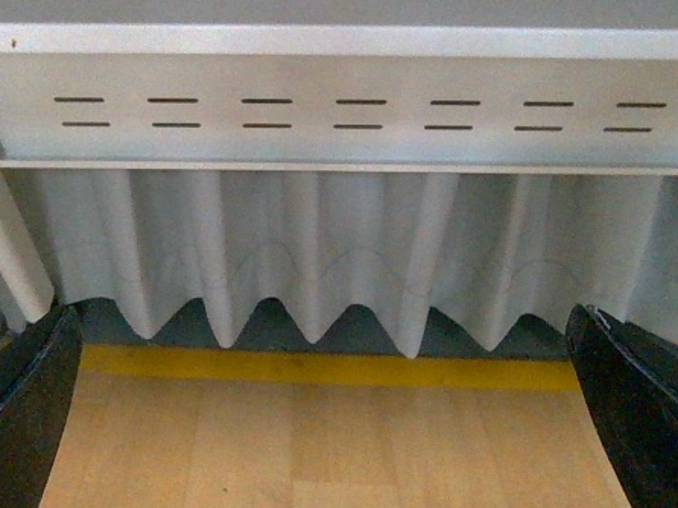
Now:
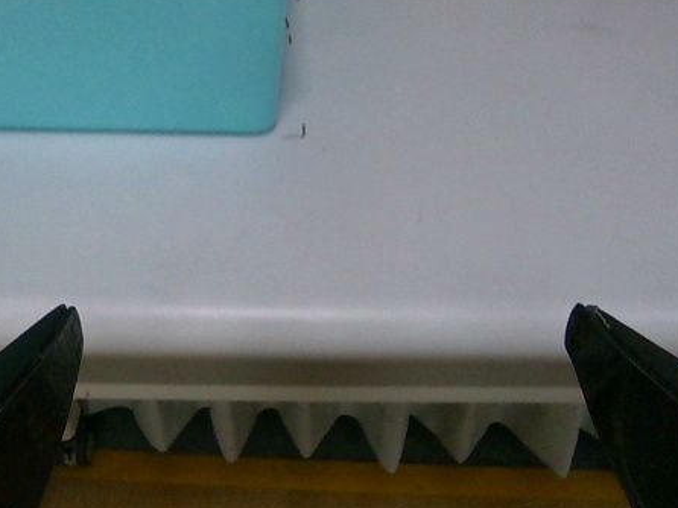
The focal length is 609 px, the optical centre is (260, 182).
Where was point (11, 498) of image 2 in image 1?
on the gripper
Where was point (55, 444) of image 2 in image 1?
on the gripper
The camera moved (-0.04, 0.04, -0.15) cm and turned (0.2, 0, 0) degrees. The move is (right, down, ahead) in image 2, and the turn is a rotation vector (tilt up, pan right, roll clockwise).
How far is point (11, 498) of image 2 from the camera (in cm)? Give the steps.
In image 1: it moves with the camera, so can't triangulate
Estimated depth: about 7.9 cm
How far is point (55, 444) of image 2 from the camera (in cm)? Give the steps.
In image 1: it moves with the camera, so can't triangulate
Estimated depth: about 9.1 cm
